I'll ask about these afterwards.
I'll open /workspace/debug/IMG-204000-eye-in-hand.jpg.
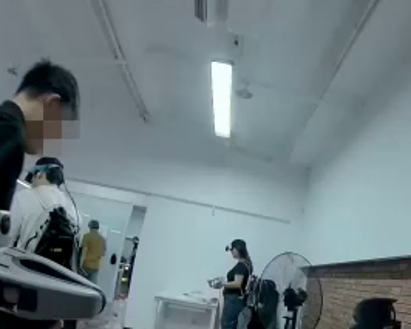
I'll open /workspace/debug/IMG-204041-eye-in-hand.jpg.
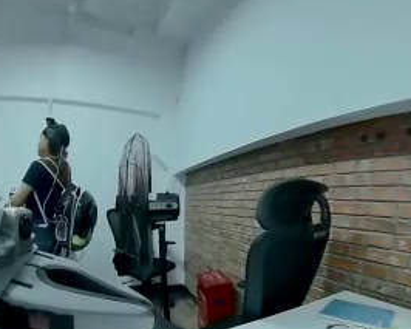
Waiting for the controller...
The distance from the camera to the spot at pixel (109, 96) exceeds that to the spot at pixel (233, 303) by 1.42 m.
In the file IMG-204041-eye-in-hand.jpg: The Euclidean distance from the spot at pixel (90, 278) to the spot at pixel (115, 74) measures 3.17 m.
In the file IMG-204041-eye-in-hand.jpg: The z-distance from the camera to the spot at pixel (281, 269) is 0.59 m.
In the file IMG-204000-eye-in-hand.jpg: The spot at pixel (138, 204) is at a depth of 3.94 m.
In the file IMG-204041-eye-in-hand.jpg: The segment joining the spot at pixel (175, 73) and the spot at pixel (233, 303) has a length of 2.80 m.
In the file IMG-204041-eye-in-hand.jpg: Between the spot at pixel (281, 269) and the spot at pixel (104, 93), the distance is 2.93 m.
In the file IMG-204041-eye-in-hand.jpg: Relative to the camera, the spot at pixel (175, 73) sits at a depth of 3.23 m.
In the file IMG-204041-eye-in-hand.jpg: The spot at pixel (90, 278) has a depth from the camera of 0.19 m.
